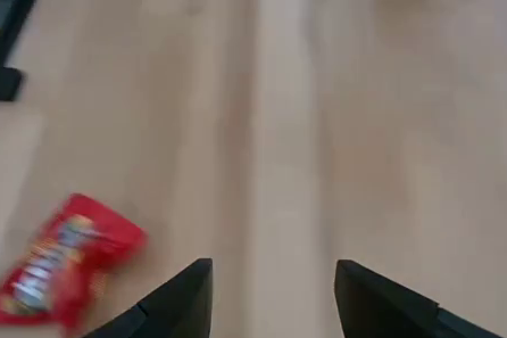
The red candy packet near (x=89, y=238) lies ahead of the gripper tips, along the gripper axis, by 8.0cm.
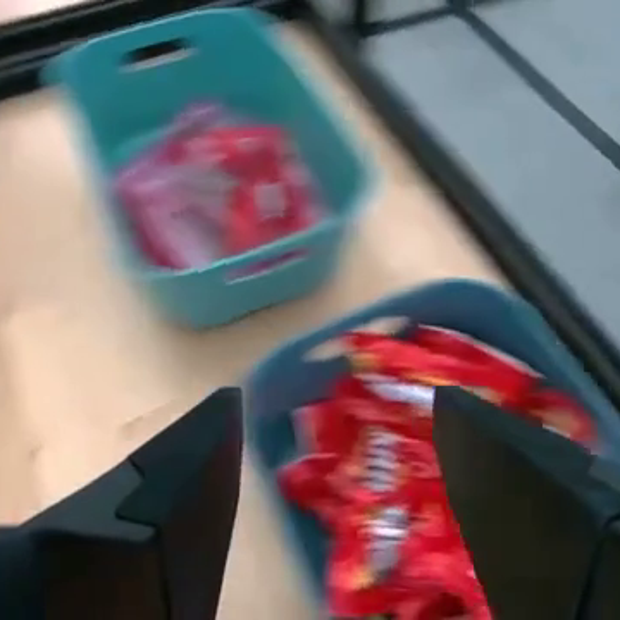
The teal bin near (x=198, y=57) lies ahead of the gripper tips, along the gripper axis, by 34.0cm.
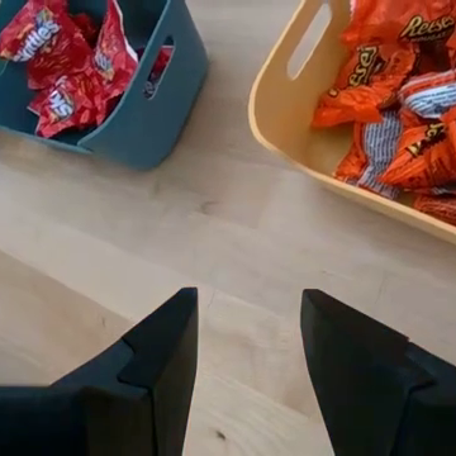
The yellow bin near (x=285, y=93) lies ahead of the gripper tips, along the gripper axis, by 15.0cm.
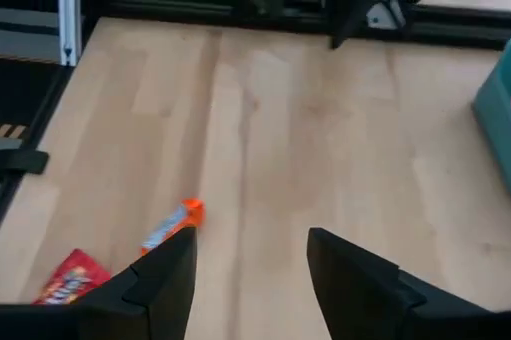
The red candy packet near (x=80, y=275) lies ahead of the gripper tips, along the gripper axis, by 13.2cm.
